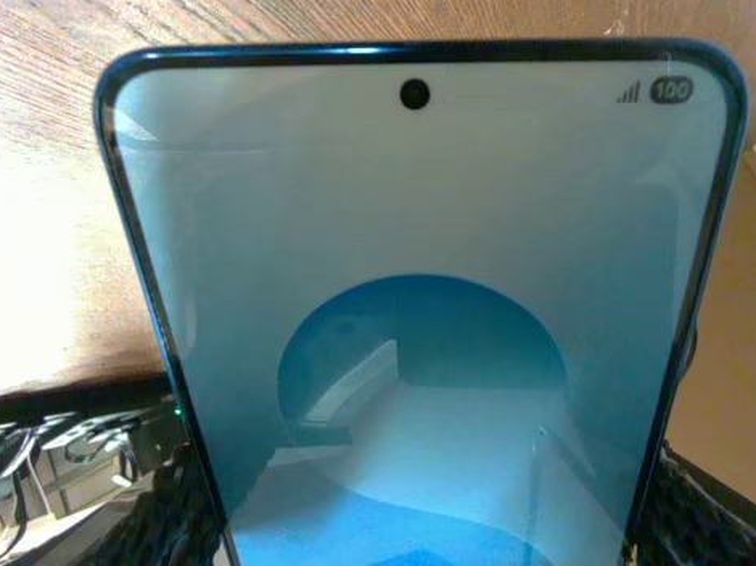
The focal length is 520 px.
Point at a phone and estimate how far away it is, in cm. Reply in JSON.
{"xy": [423, 211], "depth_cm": 6.8}
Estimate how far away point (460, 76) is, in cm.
6.1
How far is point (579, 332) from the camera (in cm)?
7.5
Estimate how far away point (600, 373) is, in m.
0.078
